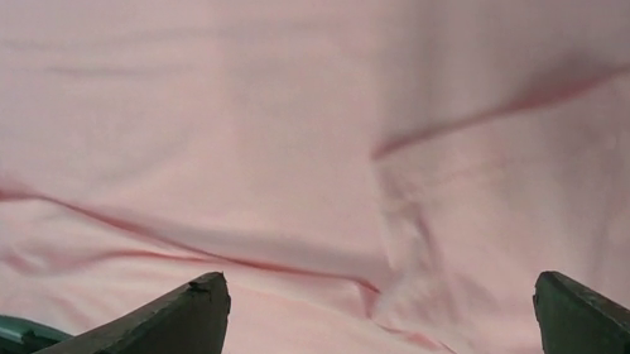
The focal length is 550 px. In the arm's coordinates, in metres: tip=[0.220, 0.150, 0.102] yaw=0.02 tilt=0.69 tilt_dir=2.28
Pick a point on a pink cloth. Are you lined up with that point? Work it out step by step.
Pink cloth: pixel (380, 109)
Going straight down, the gripper lands at: (490, 186)
Gap right in the picture ~ -0.051 m
Gap up in the picture ~ 0.029 m
Picture right, in the arm's axes = (cos(yaw), sin(yaw)) = (cos(0.02), sin(0.02)) = (1.000, 0.020)
Picture up, in the arm's axes = (-sin(yaw), cos(yaw)) = (-0.020, 1.000)
Move = gap right * picture right + gap up * picture up = -0.051 * (1.000, 0.020) + 0.029 * (-0.020, 1.000) = (-0.052, 0.028) m
Target = tip + move = (0.220, 0.150) + (-0.052, 0.028) = (0.168, 0.178) m
Distance to move = sqrt((-0.052)**2 + 0.028**2) = 0.059 m
Lined up (within 0.02 m)? 0.059 >= 0.02, so no
